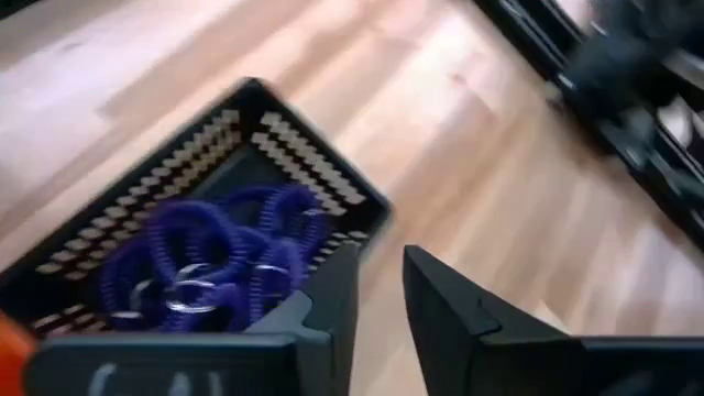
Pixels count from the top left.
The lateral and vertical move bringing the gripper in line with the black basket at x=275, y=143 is 2.4 inches to the left and 0.5 inches up.
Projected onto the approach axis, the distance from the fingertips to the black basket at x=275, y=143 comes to 5.1 inches.
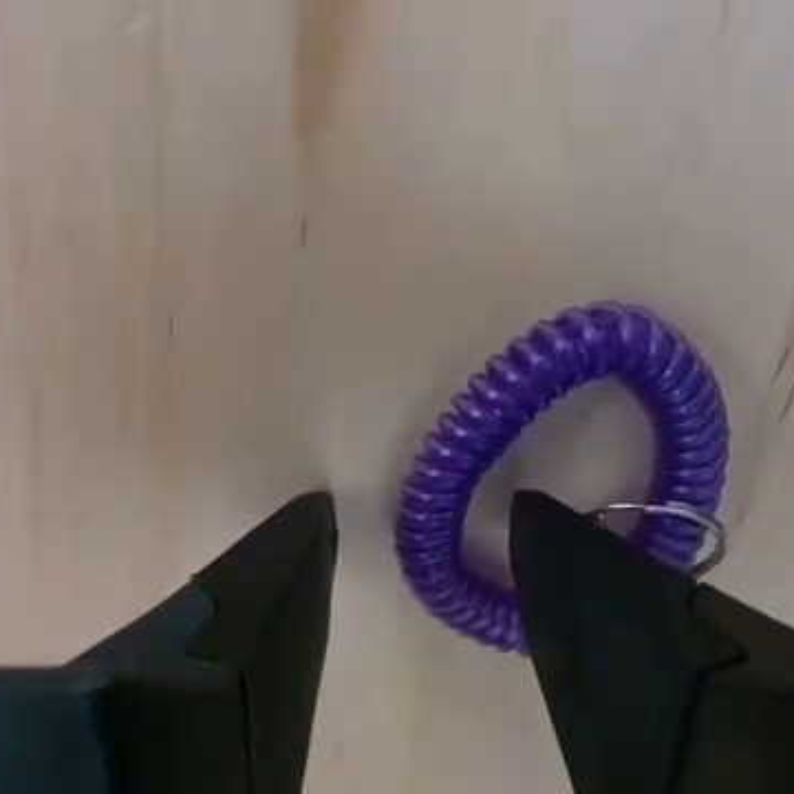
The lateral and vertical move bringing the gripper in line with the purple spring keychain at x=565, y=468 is 0.7 inches to the right and 0.5 inches up.
